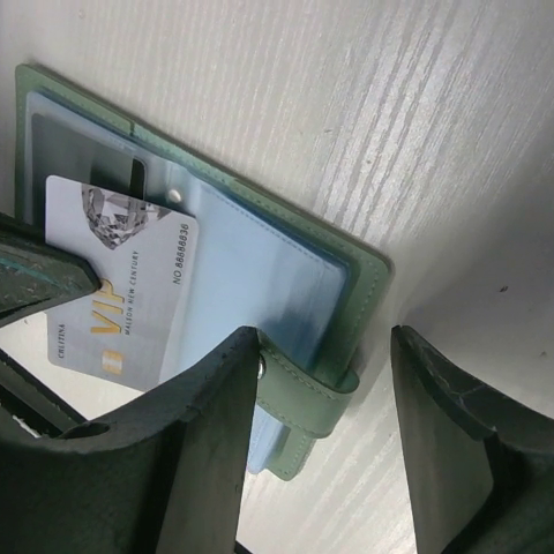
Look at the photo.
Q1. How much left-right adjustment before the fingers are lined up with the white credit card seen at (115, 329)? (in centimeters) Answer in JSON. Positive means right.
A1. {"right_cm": -8.2}

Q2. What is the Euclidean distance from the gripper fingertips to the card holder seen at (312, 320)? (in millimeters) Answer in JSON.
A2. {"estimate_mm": 12}

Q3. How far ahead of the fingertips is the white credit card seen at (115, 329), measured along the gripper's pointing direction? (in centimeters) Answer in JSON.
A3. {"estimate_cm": 2.6}

